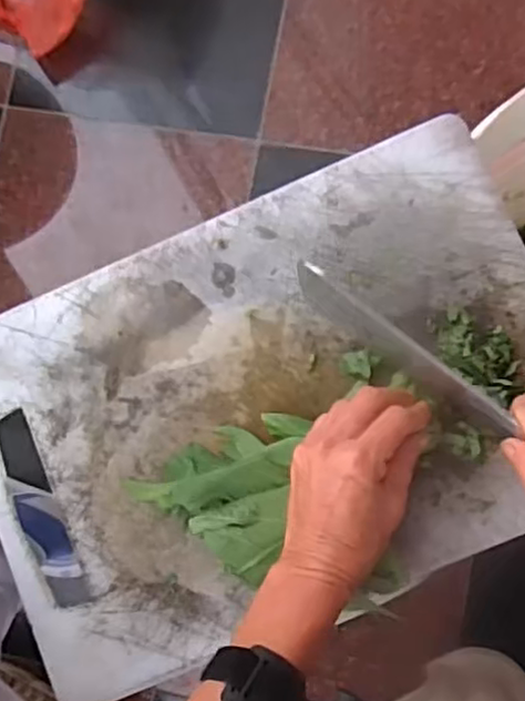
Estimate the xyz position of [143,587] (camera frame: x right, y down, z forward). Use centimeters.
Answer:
(-7.9, 15.9, 48.9)

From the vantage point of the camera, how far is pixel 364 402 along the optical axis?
42.3cm

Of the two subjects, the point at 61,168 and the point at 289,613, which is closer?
the point at 289,613

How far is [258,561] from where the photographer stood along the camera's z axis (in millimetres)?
455

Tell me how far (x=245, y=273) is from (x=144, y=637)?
255 mm

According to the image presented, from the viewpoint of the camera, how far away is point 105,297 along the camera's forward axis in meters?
0.537

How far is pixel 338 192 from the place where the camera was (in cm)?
51.7

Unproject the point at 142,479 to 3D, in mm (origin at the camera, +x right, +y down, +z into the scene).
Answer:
(-81, 89, 505)

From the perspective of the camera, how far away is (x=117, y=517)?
0.500 meters

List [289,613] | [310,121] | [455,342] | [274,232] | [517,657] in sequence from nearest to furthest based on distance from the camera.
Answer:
[289,613]
[455,342]
[274,232]
[517,657]
[310,121]

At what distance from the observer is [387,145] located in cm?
51.6

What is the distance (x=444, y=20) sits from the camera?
34.14 inches

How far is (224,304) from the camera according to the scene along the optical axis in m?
0.516

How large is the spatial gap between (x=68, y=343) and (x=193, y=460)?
126mm

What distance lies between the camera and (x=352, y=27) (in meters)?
0.893

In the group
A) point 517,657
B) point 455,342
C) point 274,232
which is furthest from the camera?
point 517,657

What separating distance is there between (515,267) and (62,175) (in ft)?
2.013

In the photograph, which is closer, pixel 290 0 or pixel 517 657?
pixel 517 657

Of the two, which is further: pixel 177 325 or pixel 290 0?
pixel 290 0

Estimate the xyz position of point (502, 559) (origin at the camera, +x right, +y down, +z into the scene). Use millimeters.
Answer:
(254, 221, 749)

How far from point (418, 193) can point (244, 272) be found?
0.130 meters

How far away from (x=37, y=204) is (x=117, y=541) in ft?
1.781

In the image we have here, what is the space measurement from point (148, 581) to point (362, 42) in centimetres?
67.9
